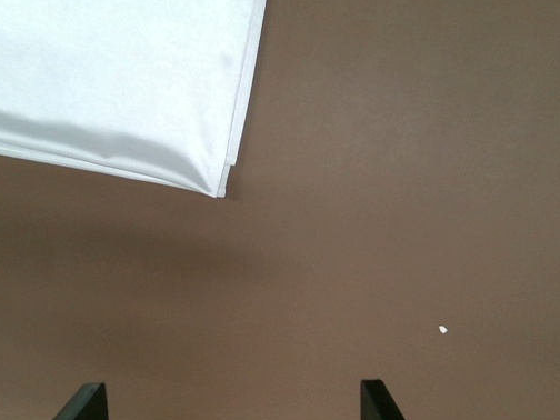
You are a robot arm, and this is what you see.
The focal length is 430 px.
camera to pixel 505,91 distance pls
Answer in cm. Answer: 48.4
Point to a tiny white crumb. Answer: 443,329
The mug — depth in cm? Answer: not found
